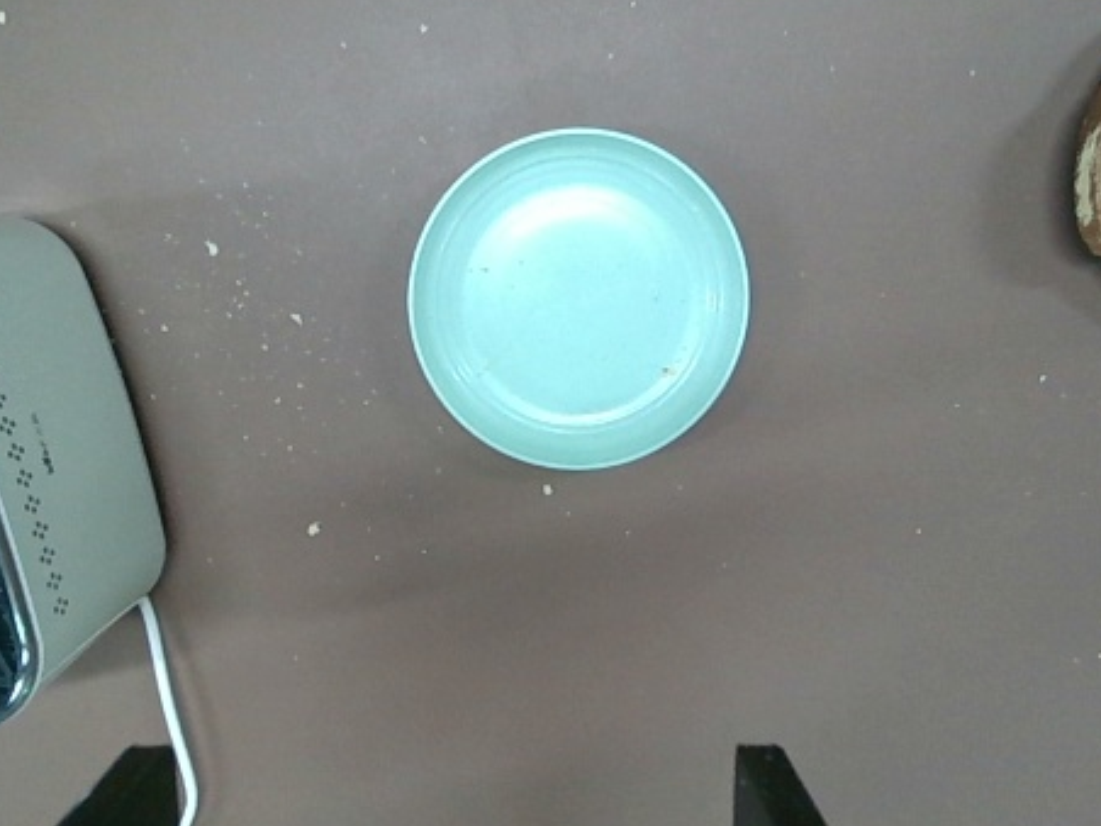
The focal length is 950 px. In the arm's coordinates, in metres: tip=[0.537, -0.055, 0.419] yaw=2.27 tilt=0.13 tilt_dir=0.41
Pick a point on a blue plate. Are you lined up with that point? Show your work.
Blue plate: pixel (578, 281)
Going straight down, the gripper lands at: (528, 362)
Error right in the picture ≈ 0.029 m
Error up in the picture ≈ 0.049 m
Picture right, in the arm's axes = (cos(yaw), sin(yaw)) = (cos(2.27), sin(2.27)) = (-0.644, 0.765)
Picture up, in the arm's axes = (-sin(yaw), cos(yaw)) = (-0.765, -0.644)
Move = error right × picture right + error up × picture up = 0.029 × (-0.644, 0.765) + 0.049 × (-0.765, -0.644) = (-0.056, -0.009) m
New position = tip + move = (0.537, -0.055) + (-0.056, -0.009) = (0.481, -0.064) m
Distance to move = √((-0.056)² + (-0.009)²) = 0.057 m
Lined up (within 0.02 m)? 0.057 ≥ 0.02, so no
